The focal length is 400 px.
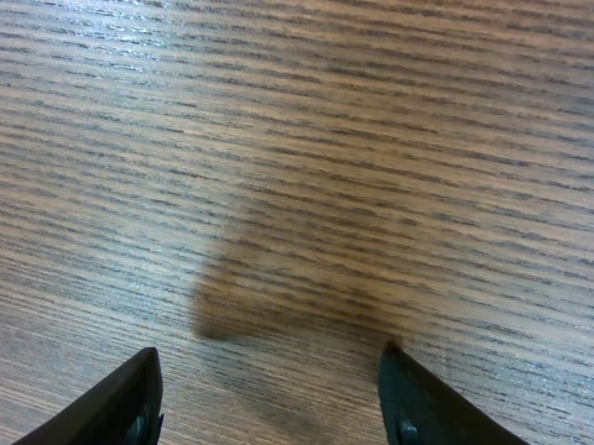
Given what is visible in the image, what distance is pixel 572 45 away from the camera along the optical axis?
0.221 feet

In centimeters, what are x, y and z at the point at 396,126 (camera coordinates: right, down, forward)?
(1.9, -1.8, 7.8)

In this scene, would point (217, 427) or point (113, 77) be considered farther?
point (217, 427)

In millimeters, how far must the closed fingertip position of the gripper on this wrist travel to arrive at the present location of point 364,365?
21

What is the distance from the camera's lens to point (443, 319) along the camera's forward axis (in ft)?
0.296

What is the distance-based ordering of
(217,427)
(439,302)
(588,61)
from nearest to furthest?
(588,61)
(439,302)
(217,427)

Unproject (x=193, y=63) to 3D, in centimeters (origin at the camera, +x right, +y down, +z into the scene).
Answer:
(-2.1, -3.2, 7.9)

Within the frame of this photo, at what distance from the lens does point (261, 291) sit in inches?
3.77

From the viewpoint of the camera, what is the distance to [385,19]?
71mm

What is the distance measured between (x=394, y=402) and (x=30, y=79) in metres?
0.107

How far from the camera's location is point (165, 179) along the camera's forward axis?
0.294 feet

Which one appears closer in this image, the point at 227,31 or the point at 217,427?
the point at 227,31

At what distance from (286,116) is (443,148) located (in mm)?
31

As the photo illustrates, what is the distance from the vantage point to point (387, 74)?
74 millimetres

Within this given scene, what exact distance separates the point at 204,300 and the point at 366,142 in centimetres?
5.5

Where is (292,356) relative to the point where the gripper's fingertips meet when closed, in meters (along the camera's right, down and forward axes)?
(0.003, -0.001, 0.007)

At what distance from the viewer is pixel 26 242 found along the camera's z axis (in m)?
0.104

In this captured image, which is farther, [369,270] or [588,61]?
[369,270]

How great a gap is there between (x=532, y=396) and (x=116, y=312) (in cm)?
10.5

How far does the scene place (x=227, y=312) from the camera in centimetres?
10.0

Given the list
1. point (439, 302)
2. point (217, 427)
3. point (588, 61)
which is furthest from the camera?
point (217, 427)

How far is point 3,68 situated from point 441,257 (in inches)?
4.13

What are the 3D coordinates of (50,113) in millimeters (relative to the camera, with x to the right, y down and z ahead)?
(-56, -25, 89)

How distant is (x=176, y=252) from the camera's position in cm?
9.6

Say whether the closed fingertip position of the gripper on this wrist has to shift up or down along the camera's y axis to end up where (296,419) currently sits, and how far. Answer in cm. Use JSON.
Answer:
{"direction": "down", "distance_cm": 1.9}

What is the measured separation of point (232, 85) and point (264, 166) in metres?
0.017

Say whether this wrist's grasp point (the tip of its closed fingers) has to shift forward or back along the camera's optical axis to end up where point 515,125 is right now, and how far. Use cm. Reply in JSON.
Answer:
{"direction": "back", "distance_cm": 2.1}
